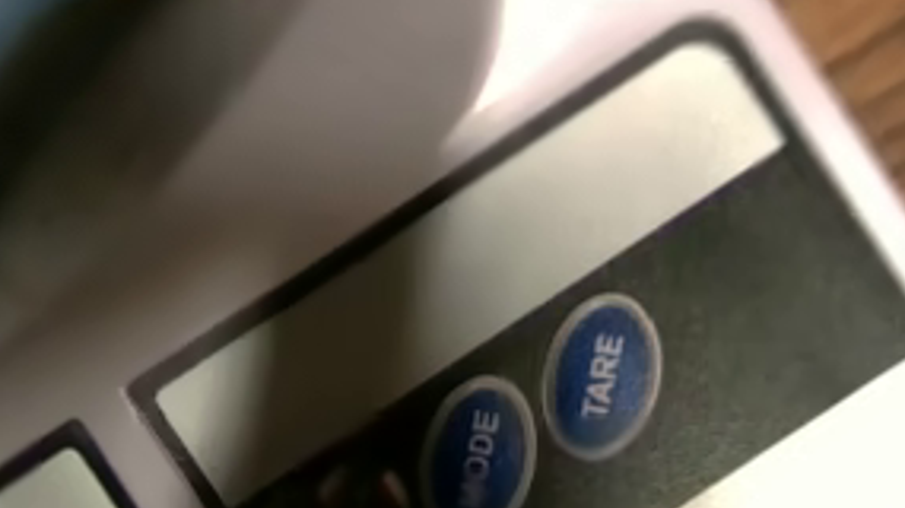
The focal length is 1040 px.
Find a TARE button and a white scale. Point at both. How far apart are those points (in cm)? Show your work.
TARE button: at (604, 369), depth ≈ 9.9 cm
White scale: at (525, 239), depth ≈ 10.0 cm
Difference across the image ≈ 1.5 cm
Depth difference = 10.0 - 9.9 = 0.1 cm
Distance = sqrt(difference across the image^2 + depth difference^2) = sqrt(1.5^2 + 0.1^2) = 1.5 cm
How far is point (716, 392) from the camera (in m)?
0.099
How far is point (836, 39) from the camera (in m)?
0.119
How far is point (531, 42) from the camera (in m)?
0.100
